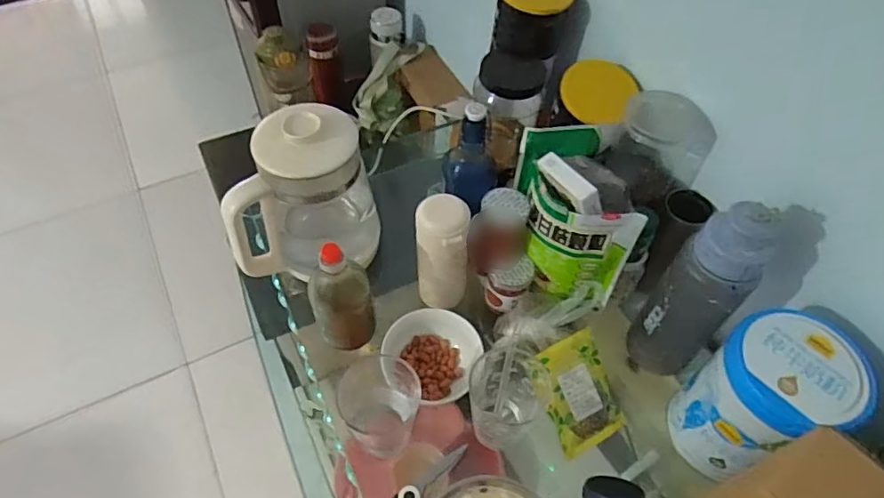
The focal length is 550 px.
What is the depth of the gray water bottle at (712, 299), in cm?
63.6
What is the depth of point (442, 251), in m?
0.684
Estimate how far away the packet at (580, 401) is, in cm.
67.1
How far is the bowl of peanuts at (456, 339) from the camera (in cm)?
69.9
